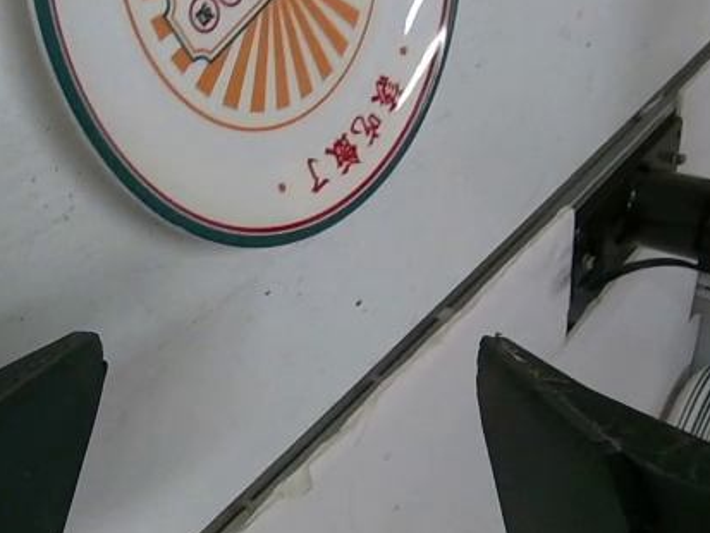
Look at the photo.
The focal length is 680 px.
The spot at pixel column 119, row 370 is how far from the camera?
Looks like 224 mm.
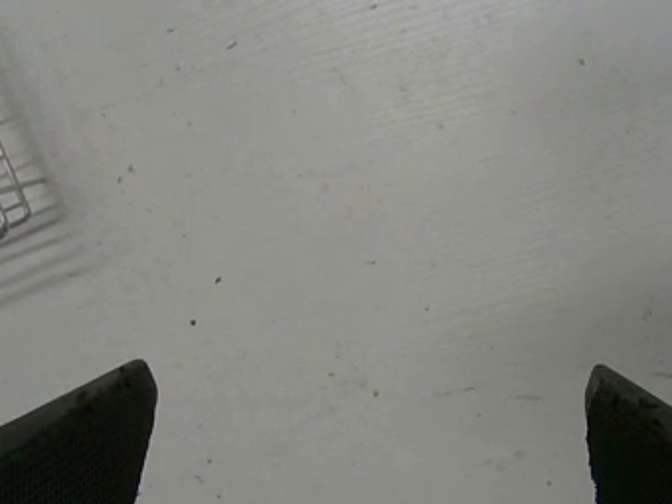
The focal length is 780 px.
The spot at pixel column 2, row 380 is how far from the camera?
Looks like 590 mm.
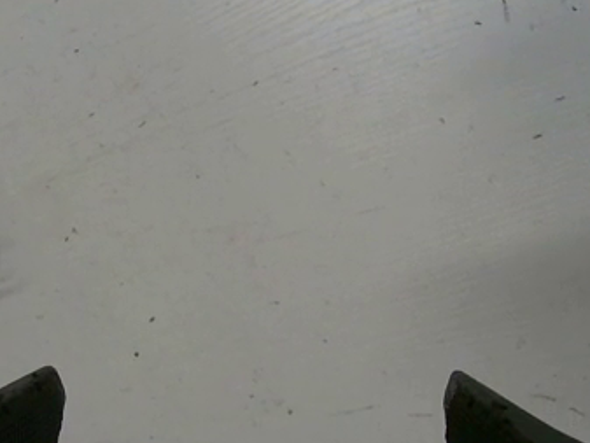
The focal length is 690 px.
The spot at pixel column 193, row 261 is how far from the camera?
Looks like 485 mm.
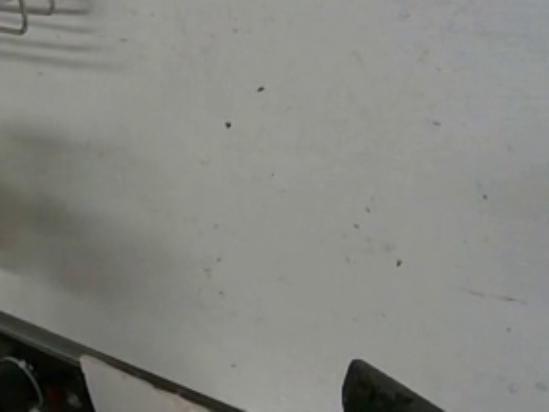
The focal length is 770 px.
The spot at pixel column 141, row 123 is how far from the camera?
Looks like 520 mm.
